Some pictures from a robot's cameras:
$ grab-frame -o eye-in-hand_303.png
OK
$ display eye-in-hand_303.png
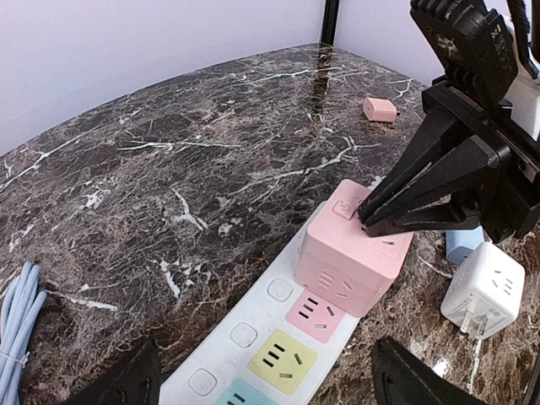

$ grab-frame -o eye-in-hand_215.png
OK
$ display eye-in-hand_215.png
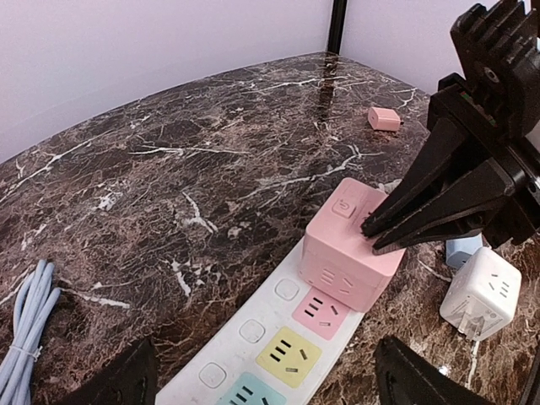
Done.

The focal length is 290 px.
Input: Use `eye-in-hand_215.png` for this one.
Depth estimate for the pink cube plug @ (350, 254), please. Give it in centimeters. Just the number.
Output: 16.2
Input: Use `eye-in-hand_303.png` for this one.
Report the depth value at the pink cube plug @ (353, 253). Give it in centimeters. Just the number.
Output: 15.3
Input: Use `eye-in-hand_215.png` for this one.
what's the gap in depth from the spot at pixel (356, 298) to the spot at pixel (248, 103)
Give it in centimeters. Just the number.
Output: 29.8
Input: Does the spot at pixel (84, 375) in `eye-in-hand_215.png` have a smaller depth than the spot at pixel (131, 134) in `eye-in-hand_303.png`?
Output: Yes.
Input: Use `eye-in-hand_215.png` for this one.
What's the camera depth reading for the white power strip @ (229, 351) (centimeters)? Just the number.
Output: 17.5
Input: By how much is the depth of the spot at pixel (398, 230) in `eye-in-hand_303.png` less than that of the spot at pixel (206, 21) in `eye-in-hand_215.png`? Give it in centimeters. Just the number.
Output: 36.2
